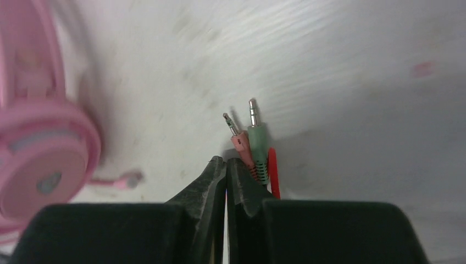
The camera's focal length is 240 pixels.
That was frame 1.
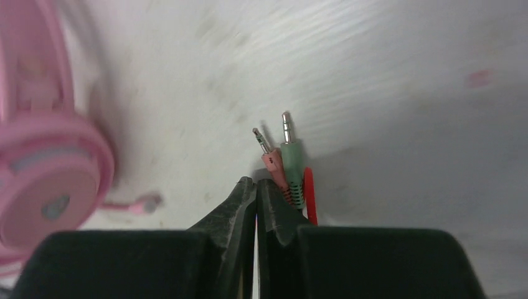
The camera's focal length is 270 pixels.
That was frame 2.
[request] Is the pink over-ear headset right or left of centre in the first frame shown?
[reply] left
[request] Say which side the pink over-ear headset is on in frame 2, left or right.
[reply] left
